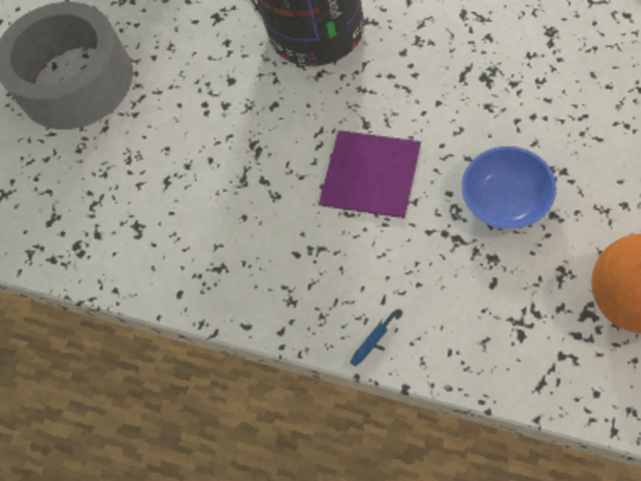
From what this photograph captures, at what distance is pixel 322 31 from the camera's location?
0.713m

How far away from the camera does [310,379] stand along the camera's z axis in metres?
1.501

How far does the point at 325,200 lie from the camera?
69.8cm

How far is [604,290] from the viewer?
1.909 ft

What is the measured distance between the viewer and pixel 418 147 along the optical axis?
70.6cm
